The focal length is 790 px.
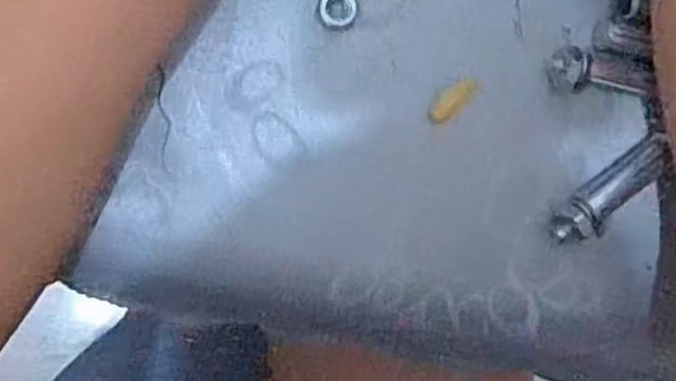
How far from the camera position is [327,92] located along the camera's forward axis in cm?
26.7

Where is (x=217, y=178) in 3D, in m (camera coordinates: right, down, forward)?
(-0.039, -0.004, 0.262)

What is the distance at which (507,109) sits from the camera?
0.277 meters

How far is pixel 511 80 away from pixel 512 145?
0.075ft

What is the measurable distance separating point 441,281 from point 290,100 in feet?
0.265

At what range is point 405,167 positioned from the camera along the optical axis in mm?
273

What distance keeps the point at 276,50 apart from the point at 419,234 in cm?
8.0

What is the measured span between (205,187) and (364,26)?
7.6 centimetres

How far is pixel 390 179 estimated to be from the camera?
272 millimetres

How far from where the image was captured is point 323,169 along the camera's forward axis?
268mm

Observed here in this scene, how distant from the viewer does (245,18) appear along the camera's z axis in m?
0.260

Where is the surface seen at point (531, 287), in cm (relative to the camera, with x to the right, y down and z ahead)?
(6.8, 3.4, 27.8)

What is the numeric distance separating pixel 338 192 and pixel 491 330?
0.072 m

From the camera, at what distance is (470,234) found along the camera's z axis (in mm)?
276

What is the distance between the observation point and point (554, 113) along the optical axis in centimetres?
27.9

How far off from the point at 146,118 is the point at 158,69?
1.6 cm

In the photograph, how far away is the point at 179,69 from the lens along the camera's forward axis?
0.257 meters

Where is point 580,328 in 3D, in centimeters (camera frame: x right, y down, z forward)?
(8.5, 4.8, 27.8)
